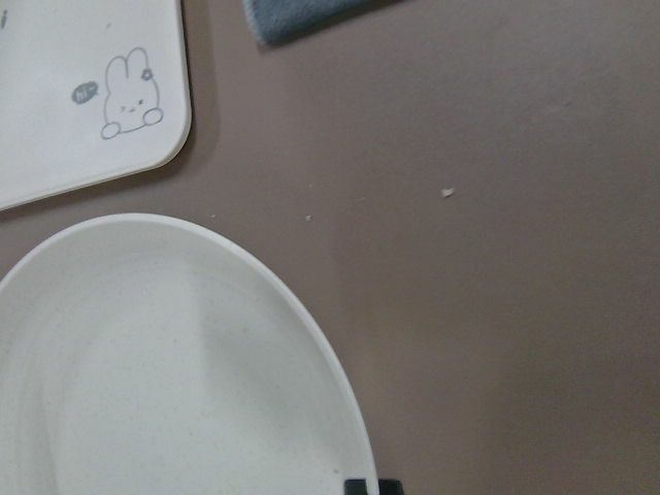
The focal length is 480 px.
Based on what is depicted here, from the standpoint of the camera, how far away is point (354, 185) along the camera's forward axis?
0.930 feet

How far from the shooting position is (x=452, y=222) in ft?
0.856

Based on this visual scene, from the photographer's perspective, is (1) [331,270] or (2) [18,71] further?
(2) [18,71]

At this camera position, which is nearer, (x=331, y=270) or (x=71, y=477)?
(x=71, y=477)

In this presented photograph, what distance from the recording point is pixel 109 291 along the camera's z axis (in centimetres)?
19.2

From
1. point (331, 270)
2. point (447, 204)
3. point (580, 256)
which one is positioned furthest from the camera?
point (331, 270)

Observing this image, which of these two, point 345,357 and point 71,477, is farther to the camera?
point 345,357

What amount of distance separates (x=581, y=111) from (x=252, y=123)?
0.632 ft

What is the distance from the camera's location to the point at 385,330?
0.884 ft

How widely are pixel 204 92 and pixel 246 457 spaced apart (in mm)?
246

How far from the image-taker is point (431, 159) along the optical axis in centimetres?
26.7

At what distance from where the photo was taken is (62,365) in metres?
0.200

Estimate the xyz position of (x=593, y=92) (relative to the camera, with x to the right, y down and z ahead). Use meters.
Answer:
(0.131, -0.077, 0.238)

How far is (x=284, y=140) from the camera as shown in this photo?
30.3 centimetres

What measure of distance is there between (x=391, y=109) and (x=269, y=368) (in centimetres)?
17.1

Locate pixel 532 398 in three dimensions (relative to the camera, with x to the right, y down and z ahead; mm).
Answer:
(102, 77, 242)

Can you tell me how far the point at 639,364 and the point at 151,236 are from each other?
22.7 cm

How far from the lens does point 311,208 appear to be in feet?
0.958

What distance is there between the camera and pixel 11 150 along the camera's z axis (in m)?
0.391

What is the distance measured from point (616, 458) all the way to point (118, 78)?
15.45 inches

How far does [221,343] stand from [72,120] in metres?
0.279

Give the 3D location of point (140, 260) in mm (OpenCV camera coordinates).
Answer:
(-74, 6, 186)

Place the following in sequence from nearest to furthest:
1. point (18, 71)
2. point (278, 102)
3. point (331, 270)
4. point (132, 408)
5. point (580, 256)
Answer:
1. point (132, 408)
2. point (580, 256)
3. point (331, 270)
4. point (278, 102)
5. point (18, 71)
